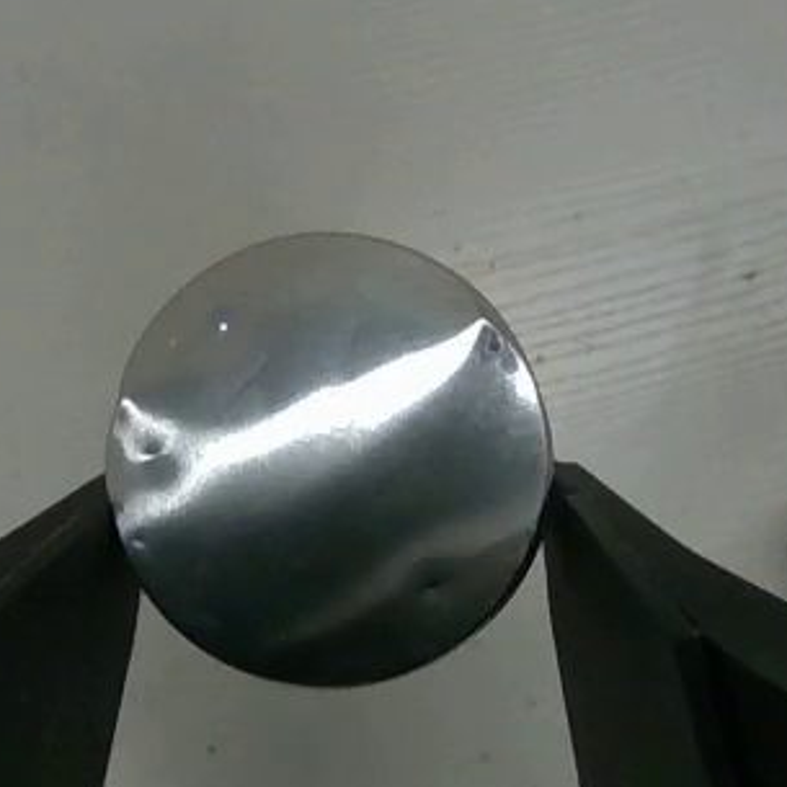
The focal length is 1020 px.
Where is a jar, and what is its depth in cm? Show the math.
Location: (321, 442)
Edges: (281, 679), (377, 238)
Size in pixels = sqrt((377 - 281)^2 + (679 - 238)^2) = 451 px
Actual size ≈ 5.7 cm
Distance from the camera = focal length * actual size / size in pixels = 1020 * 5.7 / 451 = 12.9 cm
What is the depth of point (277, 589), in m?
0.12
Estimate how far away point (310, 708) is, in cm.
27.1
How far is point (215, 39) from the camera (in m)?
0.29
